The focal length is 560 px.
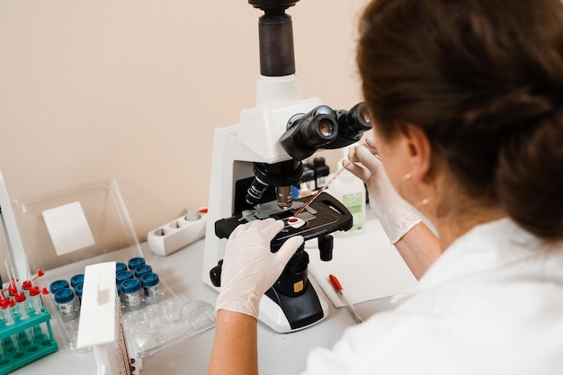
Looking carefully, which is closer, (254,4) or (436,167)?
(436,167)

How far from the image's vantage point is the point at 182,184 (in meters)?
1.68

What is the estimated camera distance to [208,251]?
1.38 metres

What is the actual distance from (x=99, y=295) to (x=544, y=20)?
760 mm

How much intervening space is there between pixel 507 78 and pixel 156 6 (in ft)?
3.62

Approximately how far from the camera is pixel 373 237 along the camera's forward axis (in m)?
1.59

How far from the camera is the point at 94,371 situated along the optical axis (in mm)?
1141

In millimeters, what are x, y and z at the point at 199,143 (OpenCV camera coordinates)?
(-245, -131, 1657)

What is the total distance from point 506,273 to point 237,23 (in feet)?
3.76

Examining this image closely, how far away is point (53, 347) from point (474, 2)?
1043 millimetres

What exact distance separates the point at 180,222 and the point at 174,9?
591 mm

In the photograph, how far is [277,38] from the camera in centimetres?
108

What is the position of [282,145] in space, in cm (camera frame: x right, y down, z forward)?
(0, -8, 107)

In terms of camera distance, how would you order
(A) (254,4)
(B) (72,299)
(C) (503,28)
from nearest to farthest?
(C) (503,28) → (A) (254,4) → (B) (72,299)

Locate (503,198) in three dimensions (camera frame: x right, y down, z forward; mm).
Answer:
(262, 13, 658)

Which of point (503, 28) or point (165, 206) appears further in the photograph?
point (165, 206)

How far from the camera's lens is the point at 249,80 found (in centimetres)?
168

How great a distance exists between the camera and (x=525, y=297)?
2.23 ft

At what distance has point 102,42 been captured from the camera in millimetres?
1436

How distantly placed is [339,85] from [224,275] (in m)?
0.97

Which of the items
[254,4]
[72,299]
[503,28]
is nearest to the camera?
[503,28]

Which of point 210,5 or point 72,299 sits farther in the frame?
point 210,5

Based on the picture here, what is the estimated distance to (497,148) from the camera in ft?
2.11
